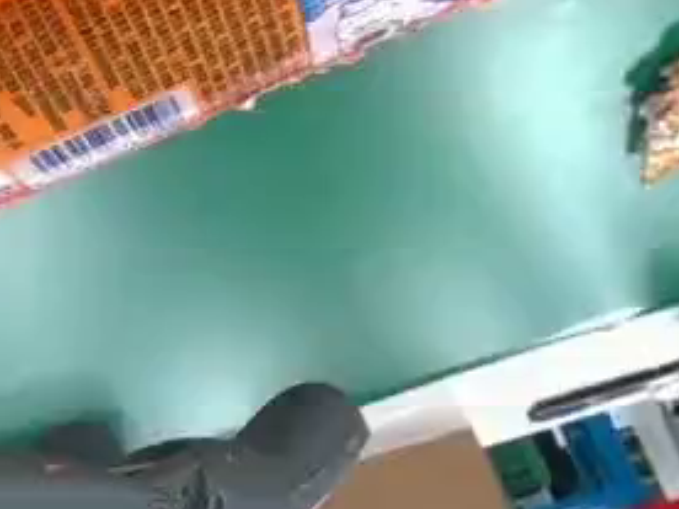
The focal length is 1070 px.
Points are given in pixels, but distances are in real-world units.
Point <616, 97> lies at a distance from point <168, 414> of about 361 mm.
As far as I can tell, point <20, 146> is 159 mm from the camera.
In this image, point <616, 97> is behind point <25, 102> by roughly 284 mm.
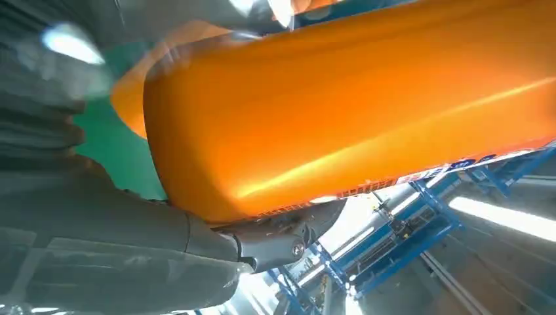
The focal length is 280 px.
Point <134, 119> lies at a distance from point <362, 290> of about 2753 mm.
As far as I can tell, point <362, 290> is 2560 mm from the camera.
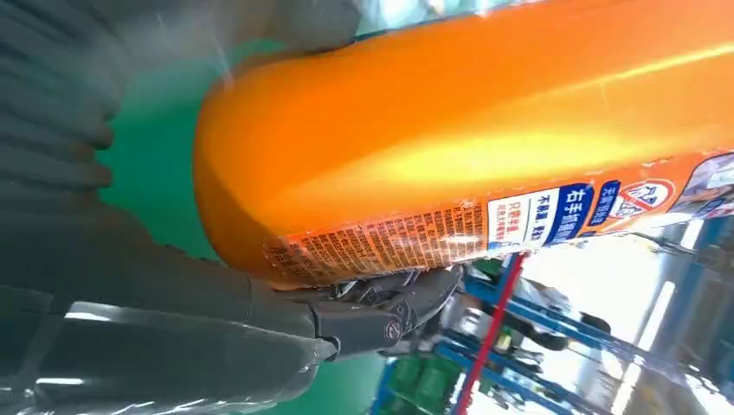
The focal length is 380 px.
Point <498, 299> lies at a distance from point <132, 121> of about 2392 mm.
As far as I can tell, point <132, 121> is 229 mm from the camera.
